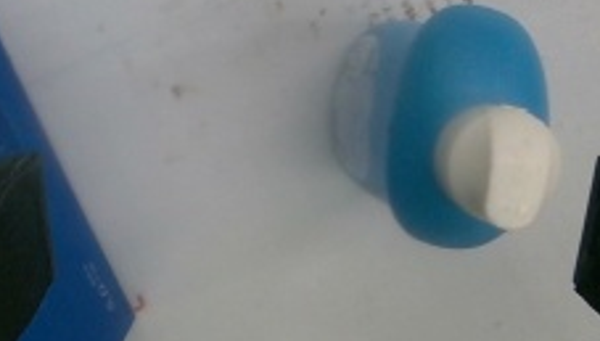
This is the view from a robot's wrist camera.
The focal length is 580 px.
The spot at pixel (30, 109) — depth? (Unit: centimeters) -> ~32.7 cm.
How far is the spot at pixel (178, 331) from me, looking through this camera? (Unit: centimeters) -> ~36.7 cm.
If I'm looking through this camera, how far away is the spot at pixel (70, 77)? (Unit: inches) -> ~13.1 in.
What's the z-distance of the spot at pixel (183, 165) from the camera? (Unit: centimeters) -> ~34.8 cm.
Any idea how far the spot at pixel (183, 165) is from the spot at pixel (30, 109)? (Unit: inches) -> ~3.8 in.
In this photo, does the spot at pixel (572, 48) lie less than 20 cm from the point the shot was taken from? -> No.
